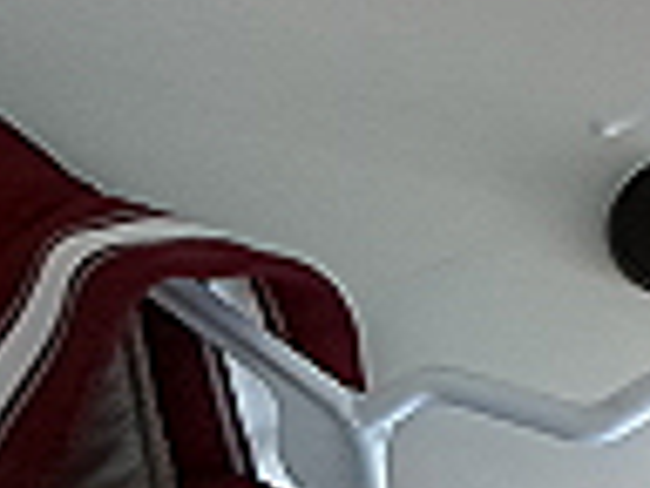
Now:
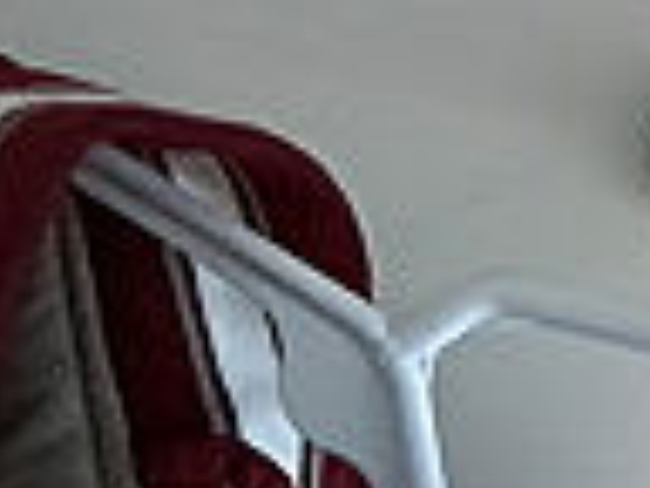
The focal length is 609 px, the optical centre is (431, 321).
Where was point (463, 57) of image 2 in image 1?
[441, 138]
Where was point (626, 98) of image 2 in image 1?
[581, 176]
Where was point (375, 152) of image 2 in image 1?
[363, 219]
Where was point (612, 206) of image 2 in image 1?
[565, 272]
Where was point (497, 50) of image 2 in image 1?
[471, 132]
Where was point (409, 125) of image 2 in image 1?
[393, 196]
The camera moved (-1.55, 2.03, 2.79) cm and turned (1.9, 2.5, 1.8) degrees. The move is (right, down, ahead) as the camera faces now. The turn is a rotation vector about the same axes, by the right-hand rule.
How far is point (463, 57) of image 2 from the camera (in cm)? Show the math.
Same point in image 1: (441, 138)
Lens distortion: small
With the camera's turn undone = (441, 138) rotated by (-1.9, -2.5, -1.8) degrees = (409, 160)
Parallax in y = 160 - 57 = 103 px
Pixels from centre = 160 - 321 = -161 px
Depth = (focal length × move down - pixels from centre × move ahead) / parallax = (609 × 2.03 - (-161) × 2.79) / 103 = (1236.27 - (-449.19)) / 103 = 1685.46 / 103 = 16.4 cm
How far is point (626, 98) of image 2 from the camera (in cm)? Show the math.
Same point in image 1: (581, 176)
Lens distortion: small
With the camera's turn undone = (581, 176) rotated by (-1.9, -2.5, -1.8) degrees = (548, 194)
Parallax in y = 194 - 98 = 96 px
Pixels from centre = 194 - 321 = -127 px
Depth = (focal length × move down - pixels from centre × move ahead) / parallax = (609 × 2.03 - (-127) × 2.79) / 96 = (1236.27 - (-354.33)) / 96 = 1590.6 / 96 = 16.6 cm
